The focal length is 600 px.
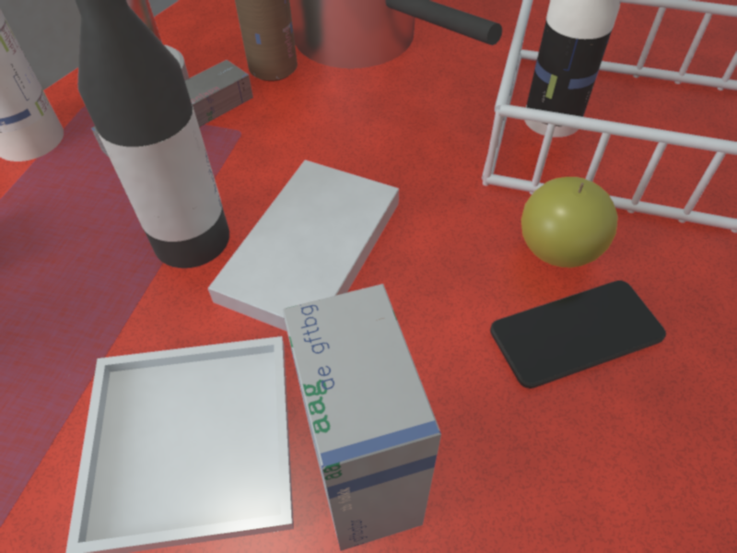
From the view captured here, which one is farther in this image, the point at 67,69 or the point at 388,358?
the point at 67,69

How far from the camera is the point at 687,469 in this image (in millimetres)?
451

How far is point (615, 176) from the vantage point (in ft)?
2.110

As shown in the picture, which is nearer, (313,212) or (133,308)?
(133,308)

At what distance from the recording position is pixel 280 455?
447 millimetres

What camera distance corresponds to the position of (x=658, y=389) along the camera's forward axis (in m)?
0.492

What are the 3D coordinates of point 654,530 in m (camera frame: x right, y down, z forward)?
(0.203, 0.180, 0.425)

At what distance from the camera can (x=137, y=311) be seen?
546 mm

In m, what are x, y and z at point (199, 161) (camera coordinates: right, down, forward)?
(-0.142, -0.096, 0.503)

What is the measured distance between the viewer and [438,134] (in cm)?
69.0

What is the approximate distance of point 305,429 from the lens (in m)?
0.476

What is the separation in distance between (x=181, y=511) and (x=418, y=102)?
1.700 feet

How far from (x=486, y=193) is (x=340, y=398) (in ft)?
1.250

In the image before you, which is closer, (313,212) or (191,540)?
(191,540)

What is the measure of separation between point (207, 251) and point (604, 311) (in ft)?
1.205

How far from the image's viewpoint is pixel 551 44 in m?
0.609

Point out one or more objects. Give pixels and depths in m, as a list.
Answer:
- tray (184, 449): 0.464 m
- box (364, 413): 0.305 m
- phone (576, 333): 0.516 m

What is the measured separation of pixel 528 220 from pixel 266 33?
1.263 feet
